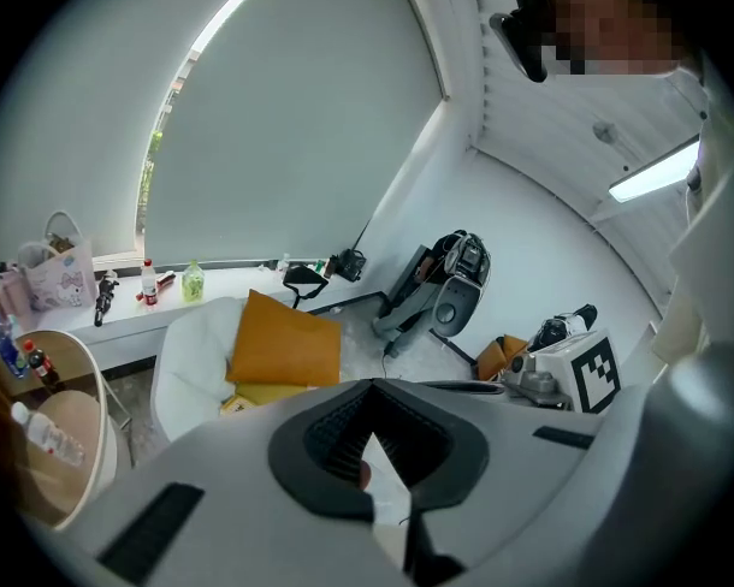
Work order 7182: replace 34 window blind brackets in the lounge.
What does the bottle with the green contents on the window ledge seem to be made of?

It seems to be made of clear plastic.

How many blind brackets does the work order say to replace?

34 brackets

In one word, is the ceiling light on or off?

On

Tell me the distance between the camera and the orange cushion seen at (285, 342). Use a full sentence.

Measured from the camera, the orange cushion seen at (285, 342) is 0.7 meters away.

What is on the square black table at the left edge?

The table is round and light brown, with bottles on it.

What's the z-distance of the point at (206, 320) from the camera? Use a full sentence.

The camera depth at the point at (206, 320) is 0.5 meters.

how far between the point at (398, 153) and the orange cushion seen at (285, 342)
Use a full sentence.

In the real scene, the point at (398, 153) and the orange cushion seen at (285, 342) are separated by 1.7 meters, point to point.

